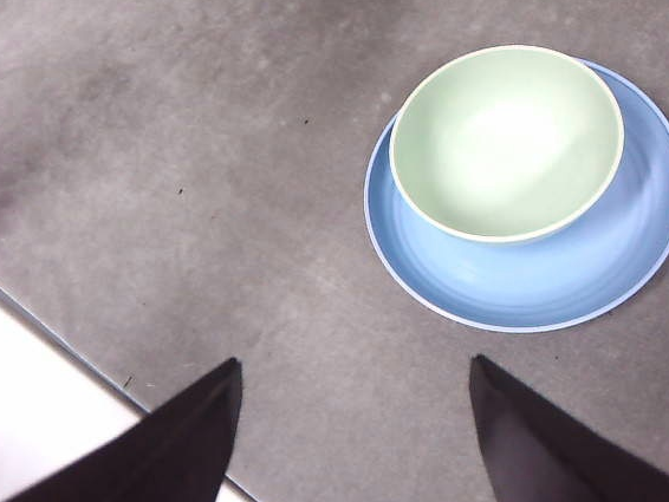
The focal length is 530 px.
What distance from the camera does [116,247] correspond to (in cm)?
46.0

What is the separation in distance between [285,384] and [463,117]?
232mm

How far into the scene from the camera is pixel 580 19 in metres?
0.40

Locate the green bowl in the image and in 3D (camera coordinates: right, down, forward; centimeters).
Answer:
(507, 142), at (12.6, -7.9, 38.3)

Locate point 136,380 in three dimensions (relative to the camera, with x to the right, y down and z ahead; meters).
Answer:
(-0.149, 0.098, 0.410)

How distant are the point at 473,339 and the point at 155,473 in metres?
0.29

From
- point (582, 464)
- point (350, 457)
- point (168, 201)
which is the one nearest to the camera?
point (582, 464)

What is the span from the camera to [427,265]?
368 millimetres

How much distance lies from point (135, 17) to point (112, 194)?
20.5 centimetres

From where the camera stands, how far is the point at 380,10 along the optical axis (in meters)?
0.46

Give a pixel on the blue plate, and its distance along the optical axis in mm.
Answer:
(526, 278), 344 mm

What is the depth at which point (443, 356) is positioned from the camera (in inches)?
13.69

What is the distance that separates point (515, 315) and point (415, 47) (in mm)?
240

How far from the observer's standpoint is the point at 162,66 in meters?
0.52

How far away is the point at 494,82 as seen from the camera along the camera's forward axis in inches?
14.51

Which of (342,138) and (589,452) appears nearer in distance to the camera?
(589,452)

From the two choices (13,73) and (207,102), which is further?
(13,73)

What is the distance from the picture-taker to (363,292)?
38.0 centimetres

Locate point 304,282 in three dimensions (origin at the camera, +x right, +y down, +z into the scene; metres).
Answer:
(-0.022, 0.024, 0.396)
